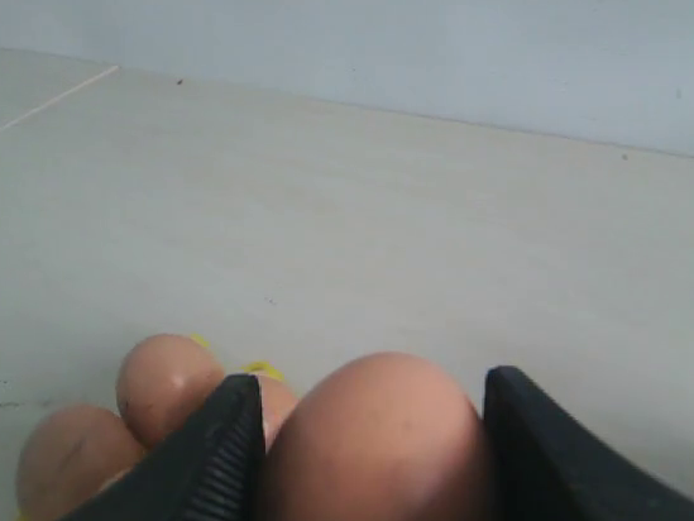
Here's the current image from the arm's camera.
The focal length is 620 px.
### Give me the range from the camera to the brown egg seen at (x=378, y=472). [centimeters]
That's 9.0 cm.

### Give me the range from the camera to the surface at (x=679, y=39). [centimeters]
That's 36.2 cm.

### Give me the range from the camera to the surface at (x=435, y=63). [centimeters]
That's 47.0 cm.

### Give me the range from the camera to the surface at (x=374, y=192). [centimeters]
That's 43.7 cm.

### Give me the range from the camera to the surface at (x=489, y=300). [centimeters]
That's 33.9 cm.

